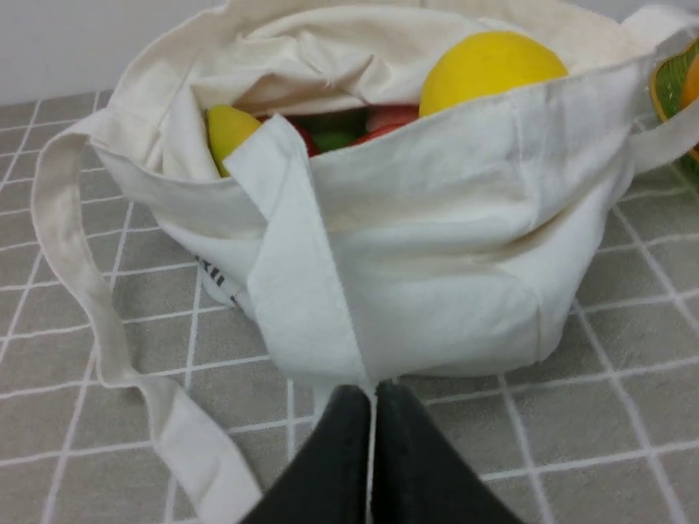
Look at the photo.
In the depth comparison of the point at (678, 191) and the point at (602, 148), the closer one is the point at (602, 148).
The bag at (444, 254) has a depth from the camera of 9 in.
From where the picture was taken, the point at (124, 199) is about 16 in away.
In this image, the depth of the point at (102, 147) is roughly 10 in.
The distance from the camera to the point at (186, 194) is 9 in.
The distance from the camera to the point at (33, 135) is 19 in.
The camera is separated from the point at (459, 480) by 3 in.
